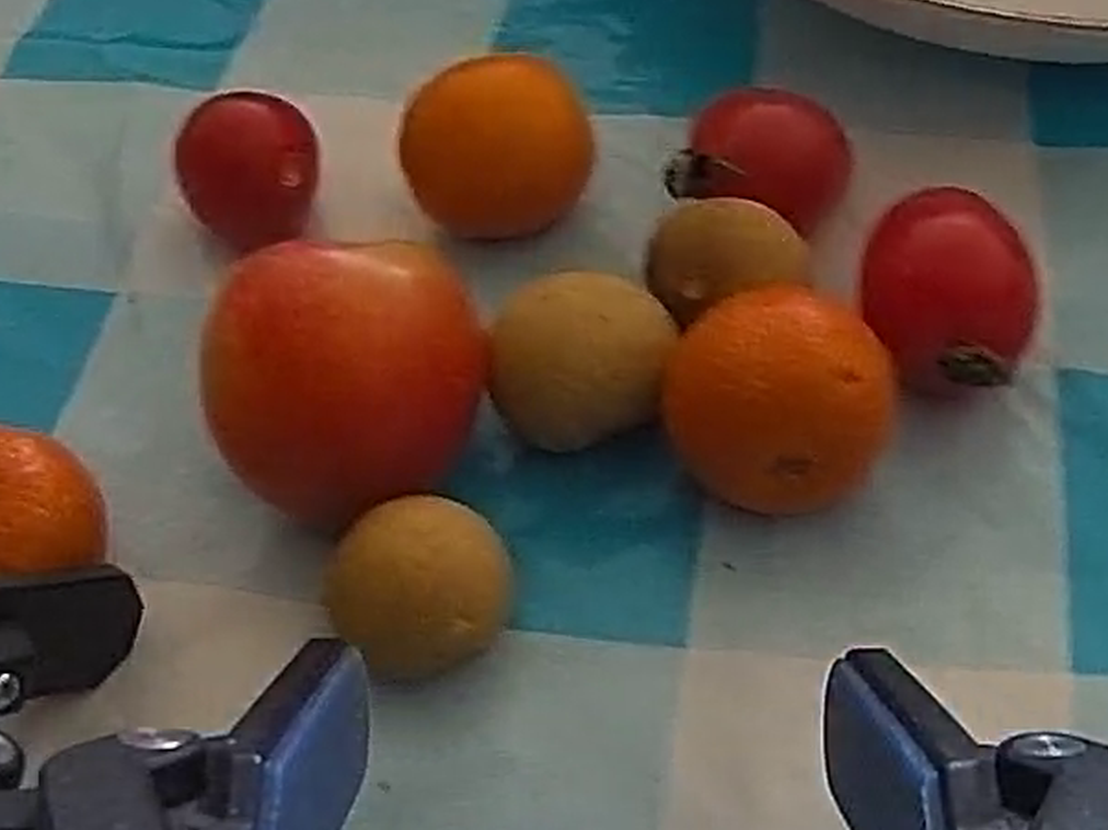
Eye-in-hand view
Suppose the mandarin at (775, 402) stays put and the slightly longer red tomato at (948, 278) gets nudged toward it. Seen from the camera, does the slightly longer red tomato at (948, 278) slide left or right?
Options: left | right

left

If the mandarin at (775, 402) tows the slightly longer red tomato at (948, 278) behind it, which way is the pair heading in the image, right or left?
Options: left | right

left

